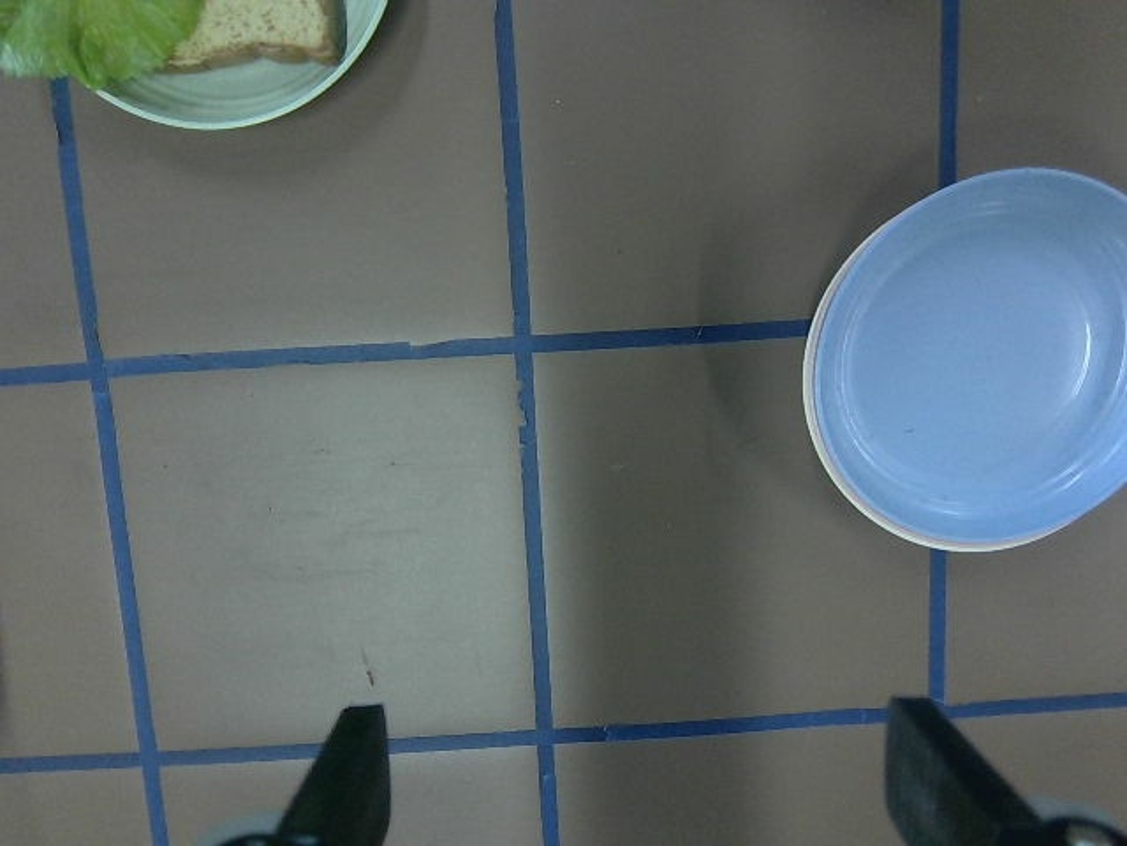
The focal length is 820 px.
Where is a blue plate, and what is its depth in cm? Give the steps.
Pixel: (969, 344)
Edges: (965, 180), (965, 549)
Span in pixels = 549 - 180 = 369 px
Physical span: about 20.4 cm
Depth = focal length * physical span / span in pixels = 820 * 20.4 / 369 = 45.3 cm
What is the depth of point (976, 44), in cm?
44.2
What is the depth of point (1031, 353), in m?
0.468
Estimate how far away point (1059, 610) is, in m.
0.508
